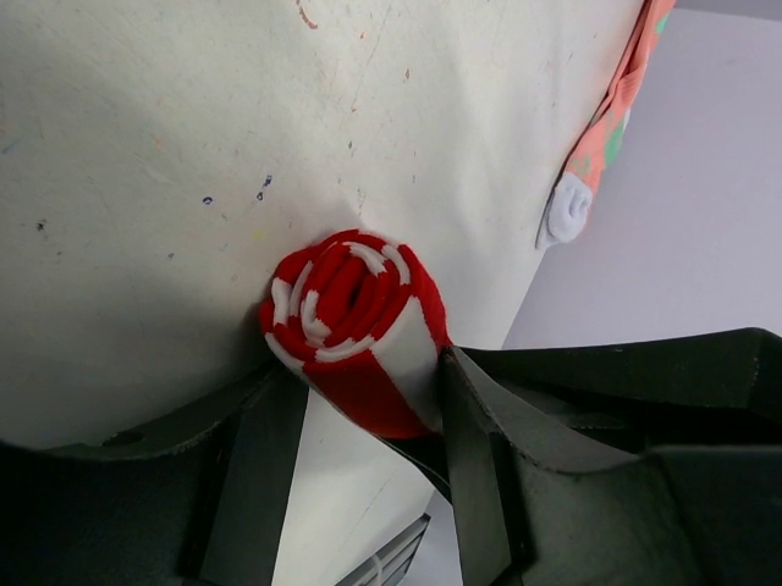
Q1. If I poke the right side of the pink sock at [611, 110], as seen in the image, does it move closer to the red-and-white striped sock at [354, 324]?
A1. yes

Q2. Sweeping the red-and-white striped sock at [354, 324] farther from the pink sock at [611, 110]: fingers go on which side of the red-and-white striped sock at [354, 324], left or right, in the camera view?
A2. right

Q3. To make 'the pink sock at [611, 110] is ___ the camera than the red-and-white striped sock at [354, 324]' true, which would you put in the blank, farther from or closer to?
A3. farther from

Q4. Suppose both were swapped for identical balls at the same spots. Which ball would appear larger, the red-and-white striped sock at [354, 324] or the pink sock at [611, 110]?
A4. the red-and-white striped sock

